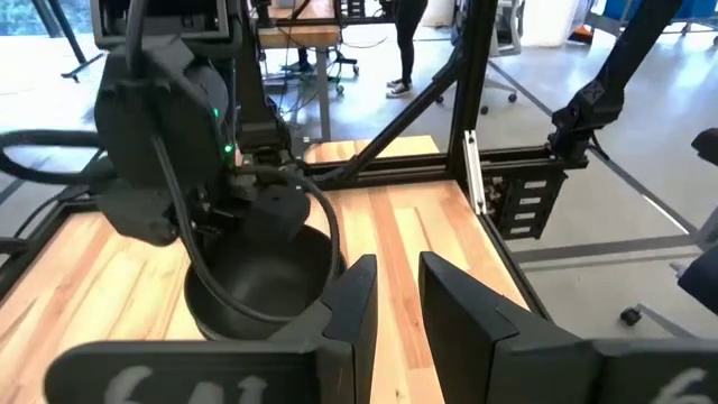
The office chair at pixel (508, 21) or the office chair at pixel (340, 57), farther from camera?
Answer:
the office chair at pixel (340, 57)
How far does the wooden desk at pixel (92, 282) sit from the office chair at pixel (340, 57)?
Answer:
about 325.3cm
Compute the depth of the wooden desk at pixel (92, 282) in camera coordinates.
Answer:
about 52.9cm
